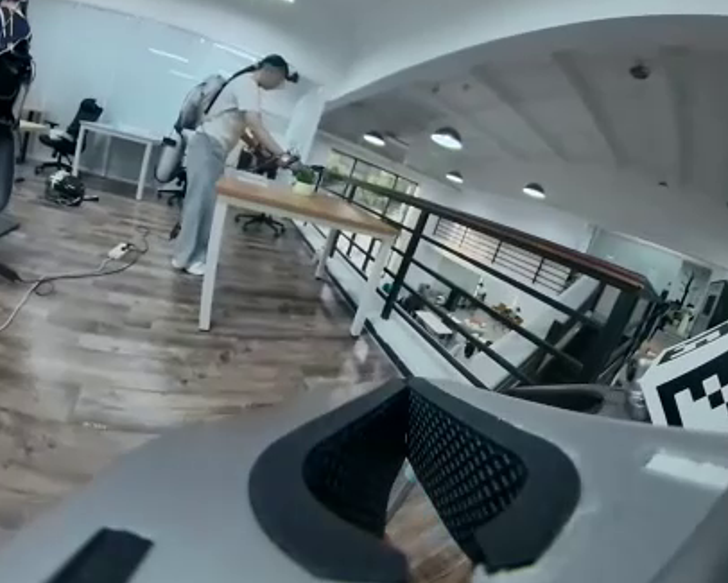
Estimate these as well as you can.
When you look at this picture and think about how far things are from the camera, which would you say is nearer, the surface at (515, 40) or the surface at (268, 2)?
The surface at (515, 40)
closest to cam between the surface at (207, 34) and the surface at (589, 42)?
The surface at (589, 42)
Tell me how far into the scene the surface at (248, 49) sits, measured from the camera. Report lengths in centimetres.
302.1 centimetres
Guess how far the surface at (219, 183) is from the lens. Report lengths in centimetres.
114.7 centimetres
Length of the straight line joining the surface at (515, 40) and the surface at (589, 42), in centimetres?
45.9 centimetres
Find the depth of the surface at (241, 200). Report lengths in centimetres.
114.9 centimetres
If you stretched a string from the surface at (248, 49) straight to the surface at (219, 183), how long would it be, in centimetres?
376.8 centimetres
